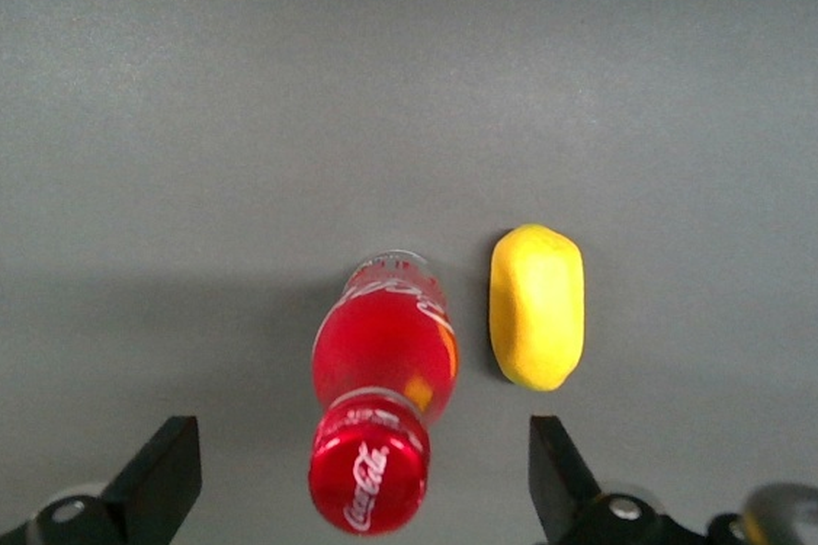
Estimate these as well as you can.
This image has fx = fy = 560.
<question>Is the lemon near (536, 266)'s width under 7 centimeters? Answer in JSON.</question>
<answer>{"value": true}</answer>
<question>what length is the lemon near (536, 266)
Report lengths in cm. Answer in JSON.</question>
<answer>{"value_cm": 8.0}</answer>
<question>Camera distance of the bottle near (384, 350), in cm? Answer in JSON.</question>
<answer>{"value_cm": 16.7}</answer>
